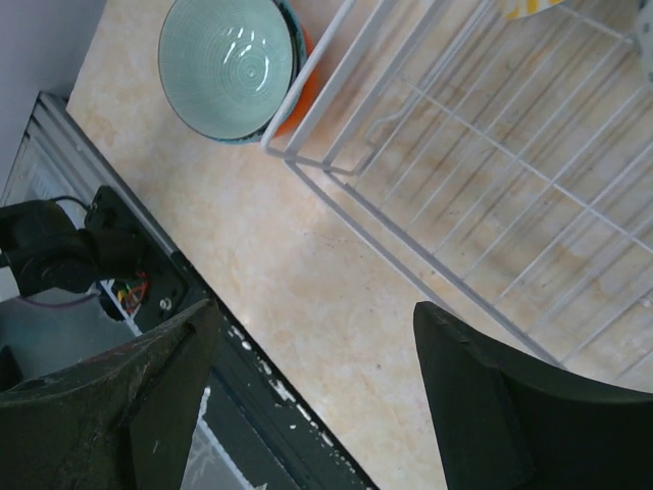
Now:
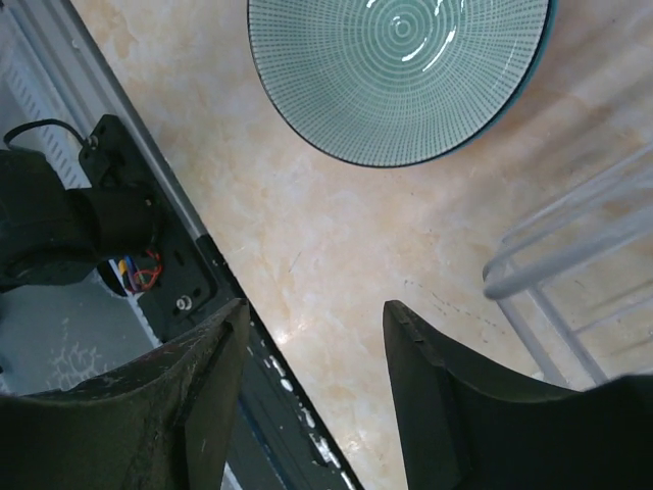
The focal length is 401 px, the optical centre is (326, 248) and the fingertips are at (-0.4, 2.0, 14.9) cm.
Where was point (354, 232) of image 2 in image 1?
[268, 211]
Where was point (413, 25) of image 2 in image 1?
[256, 68]
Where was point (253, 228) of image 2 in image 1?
[206, 233]
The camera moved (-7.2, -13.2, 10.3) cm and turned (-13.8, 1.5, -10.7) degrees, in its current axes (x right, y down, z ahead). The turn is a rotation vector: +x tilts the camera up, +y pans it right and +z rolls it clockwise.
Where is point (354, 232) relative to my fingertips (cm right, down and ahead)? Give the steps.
Match in image 1: (268, 211)
Lens distortion: small
Without the rotation = (268, 211) rotated by (13.8, -1.5, 10.7) degrees = (271, 97)
Parallax in y = 97 - 232 = -135 px
Pixels from centre = 97 - 248 = -151 px
Depth = (focal length * move down - pixels from centre * move ahead) / parallax = (401 * (-13.2) - (-151) * 10.3) / (-135) = (-5293.2 - (-1555.3)) / (-135) = -3737.9 / (-135) = 27.7 cm
Right of the camera = (x - centre x) * depth / focal length = (354 - 326) * 27.7 / 401 = 1.9 cm
Down from the camera = (y - centre y) * depth / focal length = (232 - 248) * 27.7 / 401 = -1.1 cm
From the fingertips = (right, down, depth) - fingertips = (1.9, -1.1, 27.7) - (-0.4, 2.0, 14.9) = (2.3, -3.1, 12.8) cm
Would closing now pinch that exact spot? no
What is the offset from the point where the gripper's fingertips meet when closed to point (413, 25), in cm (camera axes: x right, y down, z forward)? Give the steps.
Match in image 1: (256, 68)
Lens distortion: small
Without the rotation = (256, 68) rotated by (13.8, -1.5, 10.7) degrees = (283, -79)
Parallax in x = 283 - 413 = -130 px
Pixels from centre = 283 - 326 = -43 px
Depth = (focal length * move right - pixels from centre * move ahead) / parallax = (401 * (-7.2) - (-43) * 10.3) / (-130) = (-2887.2 - (-442.9)) / (-130) = -2444.3 / (-130) = 18.8 cm
Right of the camera = (x - centre x) * depth / focal length = (413 - 326) * 18.8 / 401 = 4.1 cm
Down from the camera = (y - centre y) * depth / focal length = (25 - 248) * 18.8 / 401 = -10.5 cm
From the fingertips = (right, down, depth) - fingertips = (4.1, -10.5, 18.8) - (-0.4, 2.0, 14.9) = (4.5, -12.5, 3.9) cm
Would closing now pinch that exact spot? no
